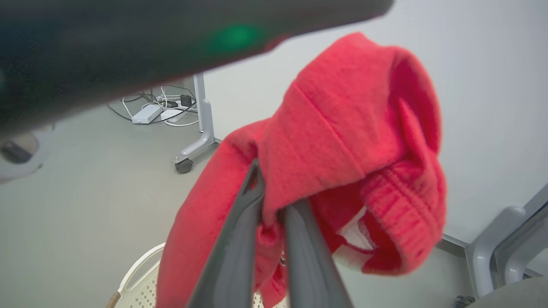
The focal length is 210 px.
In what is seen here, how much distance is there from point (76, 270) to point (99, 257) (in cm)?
5.4

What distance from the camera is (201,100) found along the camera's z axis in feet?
2.686

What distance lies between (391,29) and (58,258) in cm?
98.1

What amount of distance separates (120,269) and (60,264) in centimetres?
16.7

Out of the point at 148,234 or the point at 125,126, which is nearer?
the point at 148,234

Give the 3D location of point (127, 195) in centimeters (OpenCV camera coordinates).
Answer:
(-49.5, 14.5, 70.7)

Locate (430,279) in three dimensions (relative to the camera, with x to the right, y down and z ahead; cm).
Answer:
(42.3, 33.8, 54.1)

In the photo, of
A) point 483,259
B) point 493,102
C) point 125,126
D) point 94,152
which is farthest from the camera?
point 125,126

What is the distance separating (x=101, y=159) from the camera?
0.854 metres

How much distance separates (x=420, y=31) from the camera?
40.0 cm

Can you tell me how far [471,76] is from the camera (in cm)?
39.0

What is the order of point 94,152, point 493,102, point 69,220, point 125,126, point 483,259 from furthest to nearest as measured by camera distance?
1. point 125,126
2. point 94,152
3. point 69,220
4. point 483,259
5. point 493,102

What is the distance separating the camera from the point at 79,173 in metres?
0.778

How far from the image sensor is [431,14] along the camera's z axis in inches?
14.91

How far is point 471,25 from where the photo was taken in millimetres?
356

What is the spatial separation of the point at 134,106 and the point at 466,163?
152.8 centimetres

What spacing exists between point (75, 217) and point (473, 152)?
1.089 m

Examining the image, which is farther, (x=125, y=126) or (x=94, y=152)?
(x=125, y=126)

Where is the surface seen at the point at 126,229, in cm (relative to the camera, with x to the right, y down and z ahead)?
(-42.8, 22.5, 60.5)

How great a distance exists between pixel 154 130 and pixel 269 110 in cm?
69.9

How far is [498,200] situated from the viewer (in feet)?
1.512

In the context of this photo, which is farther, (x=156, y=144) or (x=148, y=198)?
(x=156, y=144)

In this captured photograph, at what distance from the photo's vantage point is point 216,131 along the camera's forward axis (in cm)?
87.0
